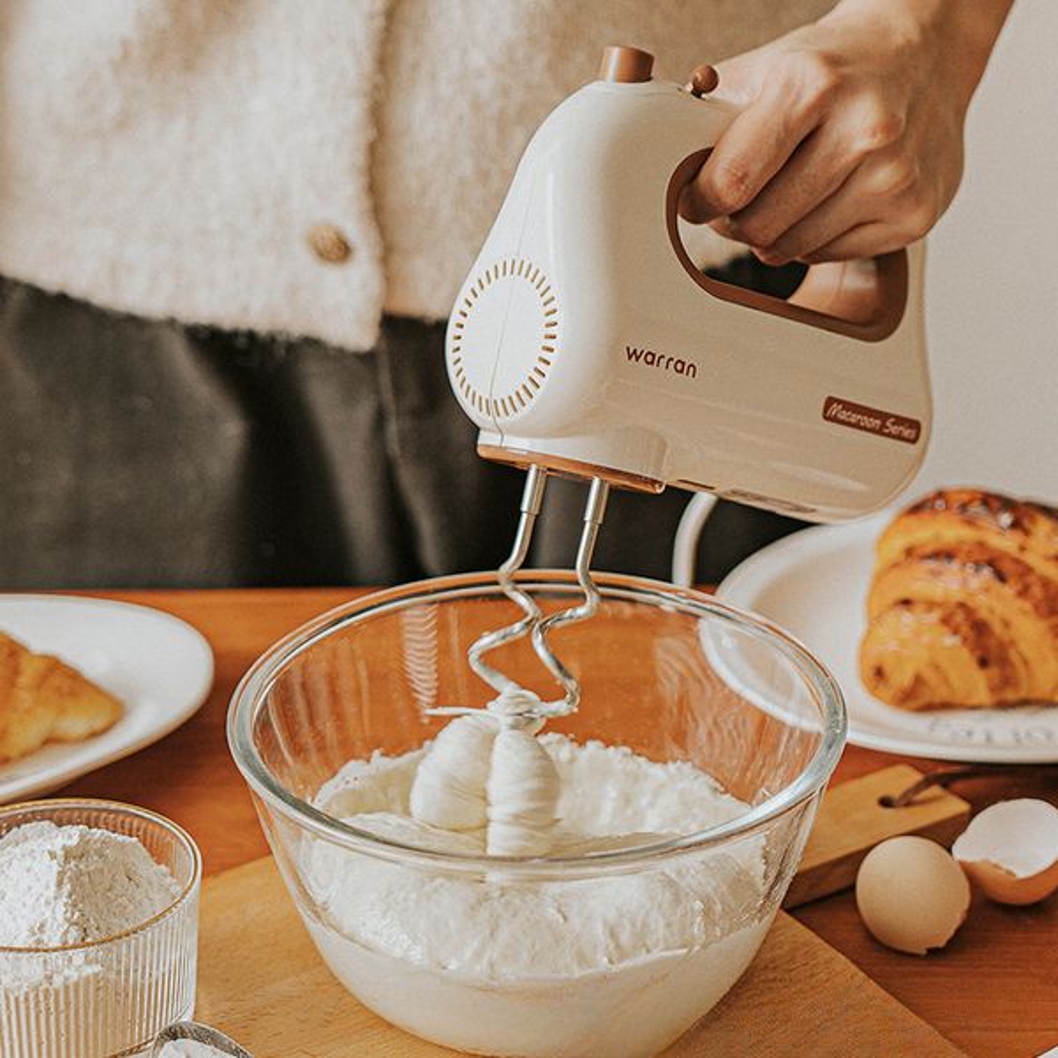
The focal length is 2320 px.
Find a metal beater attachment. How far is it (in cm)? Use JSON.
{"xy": [533, 609], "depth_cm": 84.3}
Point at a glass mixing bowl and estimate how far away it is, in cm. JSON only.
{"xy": [625, 894], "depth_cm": 73.0}
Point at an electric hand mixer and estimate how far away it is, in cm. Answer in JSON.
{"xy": [669, 344], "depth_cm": 77.9}
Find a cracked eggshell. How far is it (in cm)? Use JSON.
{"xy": [912, 894], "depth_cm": 82.3}
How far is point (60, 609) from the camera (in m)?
1.098
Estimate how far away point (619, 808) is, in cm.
84.6
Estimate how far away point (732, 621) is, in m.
0.863
